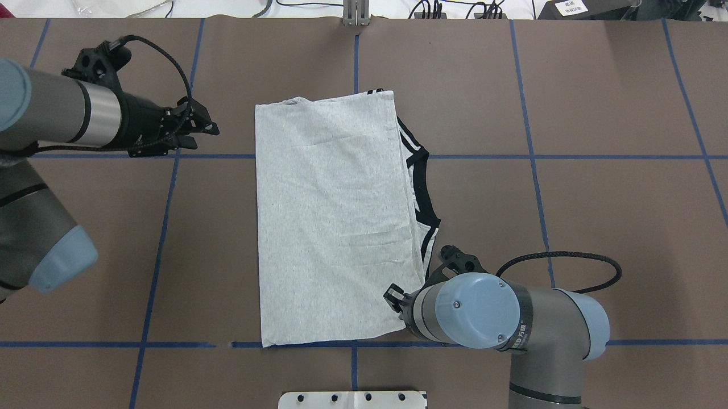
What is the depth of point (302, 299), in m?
0.78
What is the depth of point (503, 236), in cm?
83.5
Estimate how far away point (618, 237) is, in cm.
83.8
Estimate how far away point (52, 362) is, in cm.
73.7
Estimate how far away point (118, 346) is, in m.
0.75
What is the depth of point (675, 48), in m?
1.02
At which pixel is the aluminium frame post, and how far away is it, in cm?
(355, 12), 99.3 cm
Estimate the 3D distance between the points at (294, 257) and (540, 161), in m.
0.58
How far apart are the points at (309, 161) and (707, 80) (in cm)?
99.7
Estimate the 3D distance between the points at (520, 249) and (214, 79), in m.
0.81
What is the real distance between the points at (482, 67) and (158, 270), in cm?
87.3
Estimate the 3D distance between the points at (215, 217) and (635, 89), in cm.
104.0
